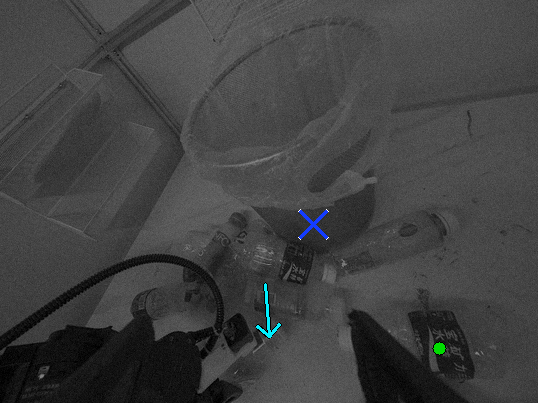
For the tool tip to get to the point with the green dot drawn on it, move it 21.3cm to the right, 16.8cm down and 8.8cm forward.
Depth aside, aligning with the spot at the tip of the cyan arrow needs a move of 3.7cm to the right and 26.9cm down.
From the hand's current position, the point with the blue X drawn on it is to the right.
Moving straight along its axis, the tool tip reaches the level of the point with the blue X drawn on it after 22.1cm.
